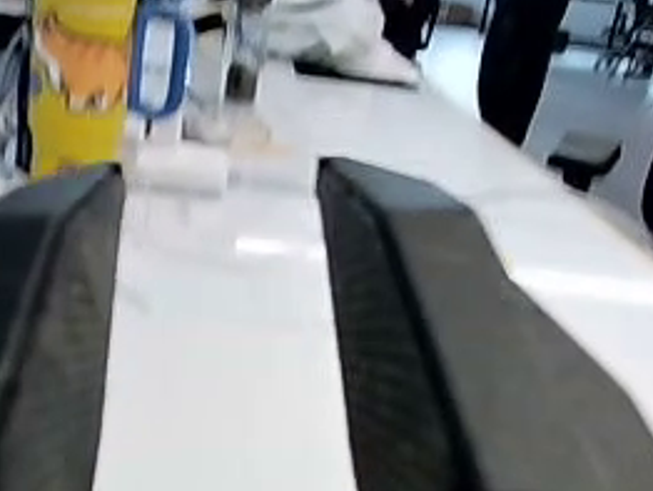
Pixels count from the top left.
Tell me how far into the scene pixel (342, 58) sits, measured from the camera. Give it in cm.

Pixel (342, 58) sits about 150.5 cm away.

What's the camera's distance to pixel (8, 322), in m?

Approximately 0.060 m.

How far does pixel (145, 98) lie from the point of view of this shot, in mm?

Its depth is about 644 mm.

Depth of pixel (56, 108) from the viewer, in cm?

The depth is 56.8 cm.

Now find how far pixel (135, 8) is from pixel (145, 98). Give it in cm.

Roughly 8.8 cm in a straight line.

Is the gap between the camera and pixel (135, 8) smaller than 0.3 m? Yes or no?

No.

